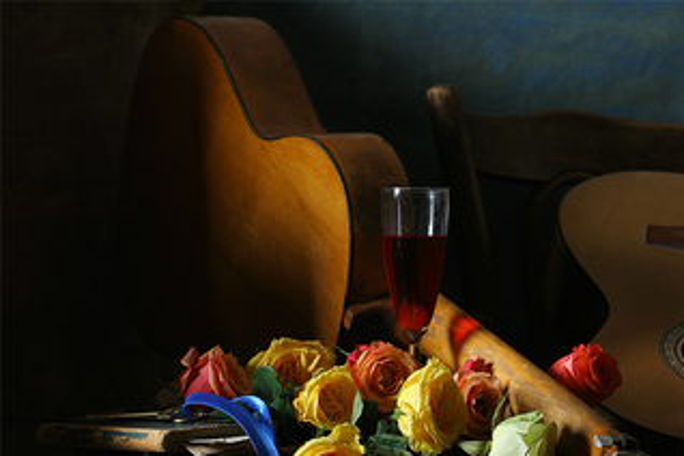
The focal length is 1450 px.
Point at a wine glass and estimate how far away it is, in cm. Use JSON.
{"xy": [414, 254], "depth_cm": 163.4}
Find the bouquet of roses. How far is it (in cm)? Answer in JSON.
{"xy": [407, 446], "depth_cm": 154.5}
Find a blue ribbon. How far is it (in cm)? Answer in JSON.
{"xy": [257, 435], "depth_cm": 150.9}
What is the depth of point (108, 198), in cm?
224.6
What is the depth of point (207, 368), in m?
1.64
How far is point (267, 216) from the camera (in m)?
1.92
